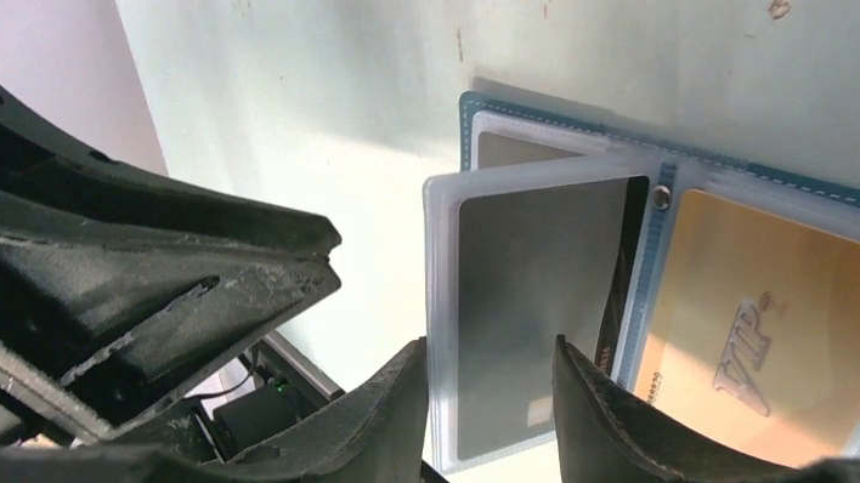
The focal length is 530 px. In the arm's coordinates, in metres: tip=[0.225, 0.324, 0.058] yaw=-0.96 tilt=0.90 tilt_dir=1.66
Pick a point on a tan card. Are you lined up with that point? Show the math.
Tan card: pixel (788, 303)
Where the gripper would land if lowered straight down: (489, 350)
Error right in the image: about 0.061 m
Error up in the image: about 0.027 m
Image right, in the arm's axes = (cos(yaw), sin(yaw)) = (cos(-0.96), sin(-0.96)) = (0.574, -0.819)
Image up, in the arm's axes = (-sin(yaw), cos(yaw)) = (0.819, 0.574)
Move = error right * image right + error up * image up = 0.061 * (0.574, -0.819) + 0.027 * (0.819, 0.574) = (0.057, -0.034) m
Target = tip + move = (0.225, 0.324) + (0.057, -0.034) = (0.282, 0.290) m
Distance to move = sqrt(0.057^2 + (-0.034)^2) = 0.066 m
Lined up (within 0.02 m)? 0.066 >= 0.02, so no
